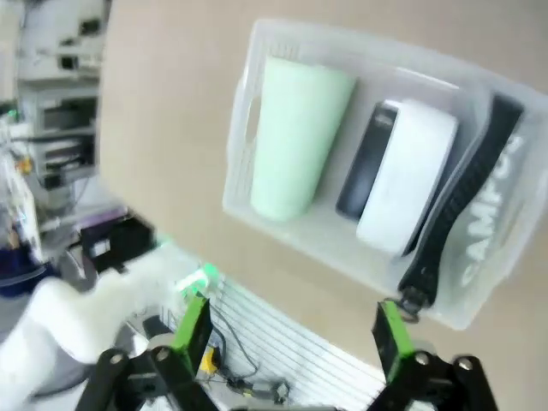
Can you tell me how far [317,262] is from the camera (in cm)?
41.1

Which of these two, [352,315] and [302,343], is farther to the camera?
[302,343]

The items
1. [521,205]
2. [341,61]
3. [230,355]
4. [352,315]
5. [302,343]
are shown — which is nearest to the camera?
[521,205]

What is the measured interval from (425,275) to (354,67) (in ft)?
0.73

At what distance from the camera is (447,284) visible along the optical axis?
296mm

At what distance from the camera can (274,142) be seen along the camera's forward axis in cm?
30.1

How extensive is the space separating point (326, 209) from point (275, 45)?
0.690 feet

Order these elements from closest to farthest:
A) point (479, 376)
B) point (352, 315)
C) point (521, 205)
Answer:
1. point (479, 376)
2. point (521, 205)
3. point (352, 315)

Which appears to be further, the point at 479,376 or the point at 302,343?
the point at 302,343

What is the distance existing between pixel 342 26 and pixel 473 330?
0.36 meters

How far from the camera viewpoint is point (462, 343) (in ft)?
0.98

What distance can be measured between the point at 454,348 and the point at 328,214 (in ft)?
0.76

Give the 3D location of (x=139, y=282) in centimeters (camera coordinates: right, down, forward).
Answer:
(-27.2, 14.2, 61.5)

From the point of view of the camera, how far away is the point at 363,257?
0.36 metres

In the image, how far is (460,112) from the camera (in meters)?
0.24

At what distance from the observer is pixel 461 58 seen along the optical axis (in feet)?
0.71

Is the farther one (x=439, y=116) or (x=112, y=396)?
(x=439, y=116)

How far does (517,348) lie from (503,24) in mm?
335

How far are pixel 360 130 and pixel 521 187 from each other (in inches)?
6.89

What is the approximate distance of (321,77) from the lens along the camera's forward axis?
0.849ft

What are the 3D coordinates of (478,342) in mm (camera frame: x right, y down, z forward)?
(244, 149, 284)

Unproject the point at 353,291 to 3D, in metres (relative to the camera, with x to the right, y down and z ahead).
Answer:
(0.109, 0.099, 0.386)

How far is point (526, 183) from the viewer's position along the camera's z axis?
8.40 inches
